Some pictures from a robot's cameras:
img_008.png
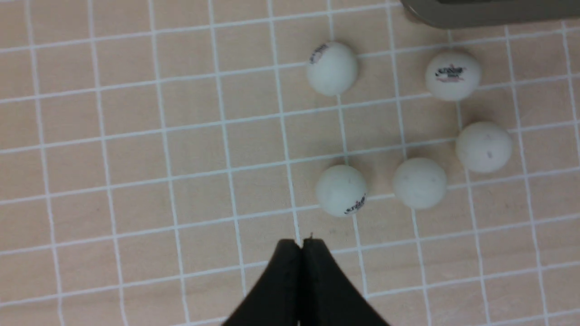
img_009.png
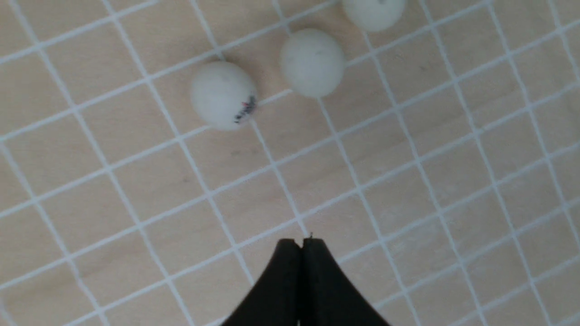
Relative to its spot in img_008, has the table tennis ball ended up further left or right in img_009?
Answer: left
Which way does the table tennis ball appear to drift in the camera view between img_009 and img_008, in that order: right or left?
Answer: right
